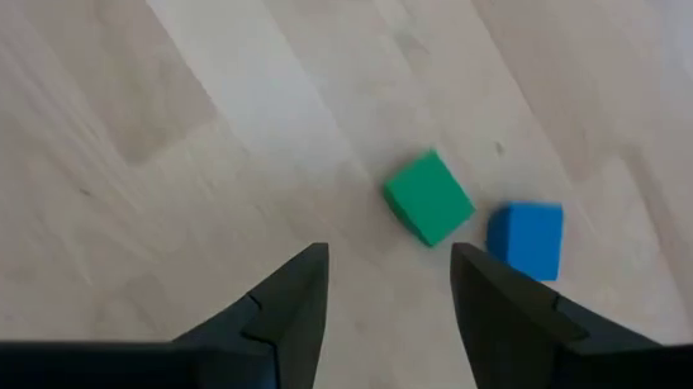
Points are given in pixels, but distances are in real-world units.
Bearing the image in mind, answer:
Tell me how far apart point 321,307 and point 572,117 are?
19.7 centimetres

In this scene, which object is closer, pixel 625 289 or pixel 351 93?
pixel 351 93

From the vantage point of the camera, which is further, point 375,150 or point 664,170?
point 664,170

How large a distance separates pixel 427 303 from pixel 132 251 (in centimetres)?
14.9

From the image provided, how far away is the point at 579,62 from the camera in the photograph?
223mm

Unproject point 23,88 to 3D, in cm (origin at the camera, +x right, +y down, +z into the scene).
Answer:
(-14.7, -4.8, 18.5)

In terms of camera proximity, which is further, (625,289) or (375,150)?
(625,289)

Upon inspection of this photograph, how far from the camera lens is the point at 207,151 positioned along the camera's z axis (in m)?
0.198

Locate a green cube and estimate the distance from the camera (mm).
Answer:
(428,195), 193 mm

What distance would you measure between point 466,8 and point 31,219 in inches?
9.31

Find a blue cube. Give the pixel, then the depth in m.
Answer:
(526, 238), 0.199 m

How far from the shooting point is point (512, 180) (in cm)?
22.0

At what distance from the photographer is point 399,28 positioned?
0.208 meters

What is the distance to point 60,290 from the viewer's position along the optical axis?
19.1cm

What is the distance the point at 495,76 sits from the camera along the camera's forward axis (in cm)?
21.6

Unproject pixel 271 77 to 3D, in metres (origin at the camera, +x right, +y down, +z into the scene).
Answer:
(-0.037, -0.057, 0.200)

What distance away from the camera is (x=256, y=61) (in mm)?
199

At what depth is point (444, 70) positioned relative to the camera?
0.212 m
